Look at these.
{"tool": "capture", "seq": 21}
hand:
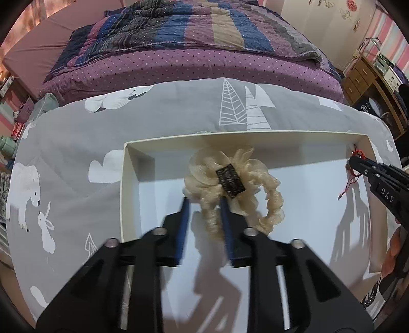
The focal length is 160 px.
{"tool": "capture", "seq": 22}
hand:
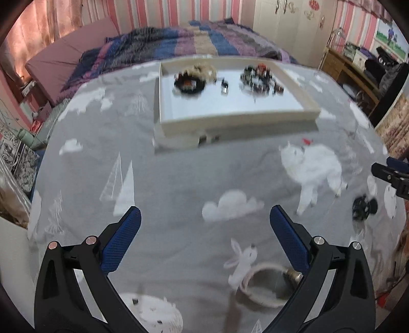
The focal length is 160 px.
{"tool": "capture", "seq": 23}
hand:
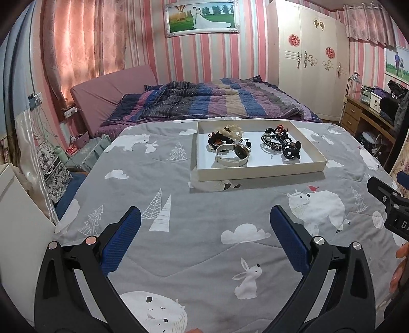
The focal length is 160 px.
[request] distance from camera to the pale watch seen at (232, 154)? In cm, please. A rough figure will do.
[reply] 40
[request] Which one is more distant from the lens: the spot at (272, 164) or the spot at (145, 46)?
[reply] spot at (145, 46)
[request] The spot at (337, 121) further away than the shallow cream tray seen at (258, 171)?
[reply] Yep
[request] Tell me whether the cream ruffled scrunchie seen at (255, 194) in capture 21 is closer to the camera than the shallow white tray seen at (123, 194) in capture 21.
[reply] Nope
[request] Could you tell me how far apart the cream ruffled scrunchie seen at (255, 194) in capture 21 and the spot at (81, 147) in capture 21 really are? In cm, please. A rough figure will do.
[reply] 20
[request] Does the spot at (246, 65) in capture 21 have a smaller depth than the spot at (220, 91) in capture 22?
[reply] Nope
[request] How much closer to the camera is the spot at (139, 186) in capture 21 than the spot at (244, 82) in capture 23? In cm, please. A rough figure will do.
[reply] 218
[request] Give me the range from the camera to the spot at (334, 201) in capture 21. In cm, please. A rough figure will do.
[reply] 14
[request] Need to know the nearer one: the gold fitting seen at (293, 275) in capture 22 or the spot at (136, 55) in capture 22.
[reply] gold fitting seen at (293, 275) in capture 22
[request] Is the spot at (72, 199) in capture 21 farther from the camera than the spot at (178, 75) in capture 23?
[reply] Nope
